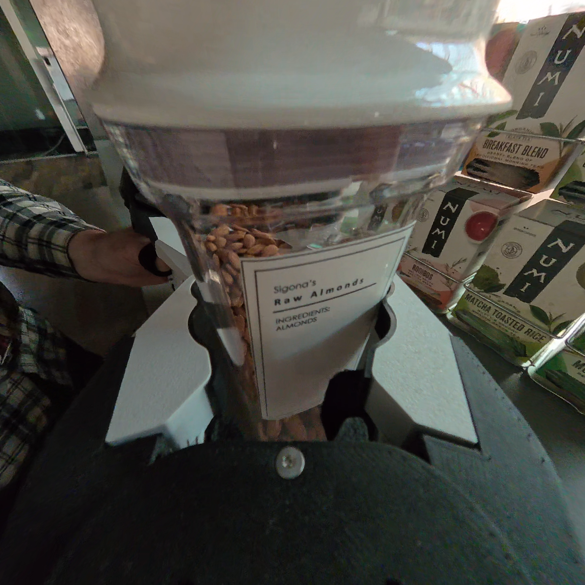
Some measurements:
Operator: pixel <416, 514> vs pixel <542, 126>, which is further away
Robot: pixel <542, 126>
Operator: Could you estimate how far pixel <279, 91> is from the camera in inches? Round it. Number only.
Robot: 2
Operator: Pixel <552, 318> is how far from the camera in inches? Round it. Number only.
Robot: 9
Operator: Estimate depth: pixel <295, 343>. (in inches) Round it. Number only.
Robot: 4
